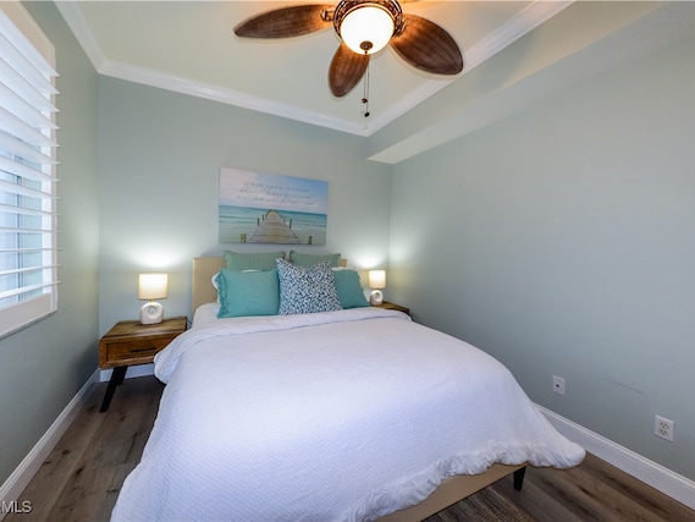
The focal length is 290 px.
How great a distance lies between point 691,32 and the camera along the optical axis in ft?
4.63

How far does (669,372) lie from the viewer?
1509mm

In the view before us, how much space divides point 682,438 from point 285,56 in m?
3.22

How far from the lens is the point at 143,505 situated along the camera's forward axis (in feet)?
2.55

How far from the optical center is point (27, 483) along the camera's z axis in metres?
1.29

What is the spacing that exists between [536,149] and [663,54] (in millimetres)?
674

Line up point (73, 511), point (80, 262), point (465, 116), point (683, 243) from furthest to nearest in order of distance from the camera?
point (465, 116) → point (80, 262) → point (683, 243) → point (73, 511)

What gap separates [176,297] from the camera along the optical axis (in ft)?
8.17

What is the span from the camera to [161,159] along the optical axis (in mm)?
2391

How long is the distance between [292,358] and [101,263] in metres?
2.04

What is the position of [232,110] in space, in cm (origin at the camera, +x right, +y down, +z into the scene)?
(-108, -140, 262)

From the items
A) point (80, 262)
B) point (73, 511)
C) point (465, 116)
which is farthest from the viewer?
point (465, 116)

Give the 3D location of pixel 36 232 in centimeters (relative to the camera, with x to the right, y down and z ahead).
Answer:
(-143, -13, 126)

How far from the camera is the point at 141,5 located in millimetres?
1642

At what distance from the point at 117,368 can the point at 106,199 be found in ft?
4.31

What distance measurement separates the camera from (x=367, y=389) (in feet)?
3.52

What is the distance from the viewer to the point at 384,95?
8.44 feet

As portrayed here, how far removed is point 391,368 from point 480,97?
194 centimetres

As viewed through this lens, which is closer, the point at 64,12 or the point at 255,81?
the point at 64,12

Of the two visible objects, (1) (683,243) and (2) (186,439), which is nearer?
(2) (186,439)

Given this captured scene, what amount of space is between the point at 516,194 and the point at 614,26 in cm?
101

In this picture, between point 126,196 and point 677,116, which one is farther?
point 126,196

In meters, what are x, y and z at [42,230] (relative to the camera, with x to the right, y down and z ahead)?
(-1.46, -0.14, 1.31)
